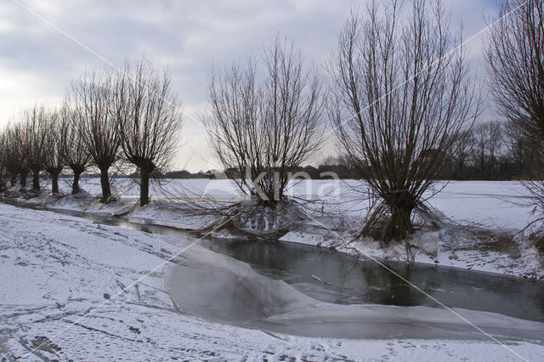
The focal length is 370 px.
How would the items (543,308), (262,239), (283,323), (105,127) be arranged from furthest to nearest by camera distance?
(105,127) → (262,239) → (543,308) → (283,323)

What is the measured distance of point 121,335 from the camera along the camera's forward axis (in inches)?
174

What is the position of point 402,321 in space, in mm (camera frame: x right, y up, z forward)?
(2046, -2206, 5805)

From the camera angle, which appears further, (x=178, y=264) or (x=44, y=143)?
(x=44, y=143)

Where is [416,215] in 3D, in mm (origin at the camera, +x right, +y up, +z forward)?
(4938, -1180, 12688)

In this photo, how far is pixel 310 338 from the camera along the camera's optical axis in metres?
4.84

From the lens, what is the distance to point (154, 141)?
74.0ft

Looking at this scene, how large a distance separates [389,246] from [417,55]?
6050 mm

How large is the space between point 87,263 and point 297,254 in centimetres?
641

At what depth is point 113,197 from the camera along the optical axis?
25.0 meters

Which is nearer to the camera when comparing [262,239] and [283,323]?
[283,323]

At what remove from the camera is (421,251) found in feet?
36.3

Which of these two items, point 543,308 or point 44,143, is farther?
point 44,143

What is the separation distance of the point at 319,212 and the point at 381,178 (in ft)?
14.1

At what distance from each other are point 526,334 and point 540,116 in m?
5.82

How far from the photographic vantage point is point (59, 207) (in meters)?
26.2

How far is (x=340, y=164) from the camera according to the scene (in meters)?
15.8

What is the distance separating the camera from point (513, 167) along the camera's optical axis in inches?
1881

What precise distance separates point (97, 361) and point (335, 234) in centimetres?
1057

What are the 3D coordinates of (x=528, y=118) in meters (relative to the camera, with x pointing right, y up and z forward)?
(6.52, 1.59, 9.41)

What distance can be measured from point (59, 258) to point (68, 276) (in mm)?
1117

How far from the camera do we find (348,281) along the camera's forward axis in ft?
28.0

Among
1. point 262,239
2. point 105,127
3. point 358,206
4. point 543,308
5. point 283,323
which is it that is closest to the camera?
point 283,323
